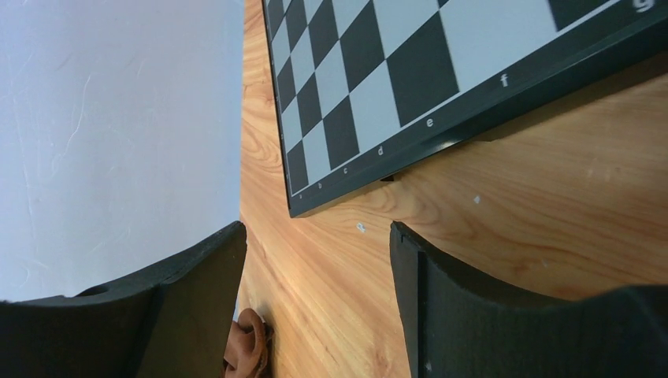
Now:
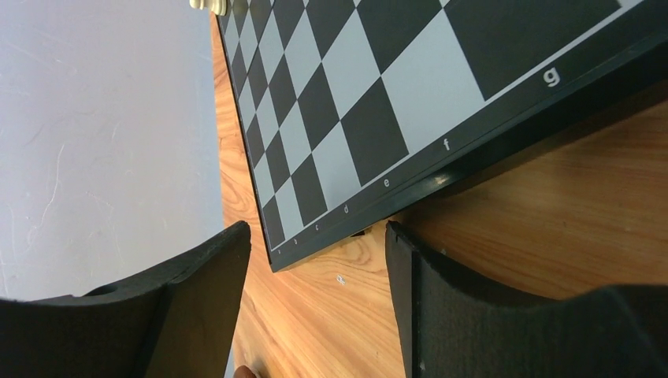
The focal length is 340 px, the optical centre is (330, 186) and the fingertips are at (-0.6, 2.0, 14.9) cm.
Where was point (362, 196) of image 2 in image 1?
[400, 136]
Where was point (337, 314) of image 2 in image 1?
[352, 261]
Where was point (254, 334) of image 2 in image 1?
[262, 280]
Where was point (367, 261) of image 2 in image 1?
[392, 209]
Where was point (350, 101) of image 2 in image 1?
[400, 39]
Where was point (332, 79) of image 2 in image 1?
[382, 15]
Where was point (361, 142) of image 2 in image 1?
[407, 81]
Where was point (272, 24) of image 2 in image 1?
out of view
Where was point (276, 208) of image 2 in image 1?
[302, 152]
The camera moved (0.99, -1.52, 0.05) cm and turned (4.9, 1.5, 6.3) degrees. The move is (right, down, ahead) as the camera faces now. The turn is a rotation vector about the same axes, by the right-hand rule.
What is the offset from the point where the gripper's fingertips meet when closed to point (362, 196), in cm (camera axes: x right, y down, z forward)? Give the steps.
Same point in image 1: (400, 136)
Lens distortion: small
Without the rotation = (400, 136) rotated by (-4.9, -1.5, -6.3) degrees = (386, 159)
Parallax in y = 159 - 196 = -37 px
Pixels from centre = 159 - 186 = -27 px
Depth = (focal length * move down - pixels from centre * move ahead) / parallax = (340 * (-1.52) - (-27) * 0.05) / (-37) = (-516.8 - (-1.35)) / (-37) = -515.45 / (-37) = 13.9 cm
Right of the camera = (x - centre x) * depth / focal length = (362 - 330) * 13.9 / 340 = 1.3 cm
Down from the camera = (y - centre y) * depth / focal length = (196 - 186) * 13.9 / 340 = 0.4 cm
From the fingertips = (right, down, depth) - fingertips = (1.3, 0.4, 13.9) - (-0.6, 2.0, 14.9) = (1.9, -1.6, -1.0) cm
Would closing now pinch that exact spot? maybe
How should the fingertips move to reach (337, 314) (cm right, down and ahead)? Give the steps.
Same point in image 1: (352, 261)
Lens distortion: small
Without the rotation = (352, 261) rotated by (-4.9, -1.5, -6.3) degrees = (353, 289)
Parallax in y = 289 - 314 = -25 px
Pixels from centre = 289 - 186 = 103 px
Depth = (focal length * move down - pixels from centre * move ahead) / parallax = (340 * (-1.52) - 103 * 0.05) / (-25) = (-516.8 - 5.15) / (-25) = -521.95 / (-25) = 20.9 cm
Right of the camera = (x - centre x) * depth / focal length = (337 - 330) * 20.9 / 340 = 0.4 cm
Down from the camera = (y - centre y) * depth / focal length = (314 - 186) * 20.9 / 340 = 7.9 cm
From the fingertips = (right, down, depth) - fingertips = (0.4, 7.9, 20.9) - (-0.6, 2.0, 14.9) = (1.0, 5.9, 6.0) cm
Would closing now pinch that exact spot? no
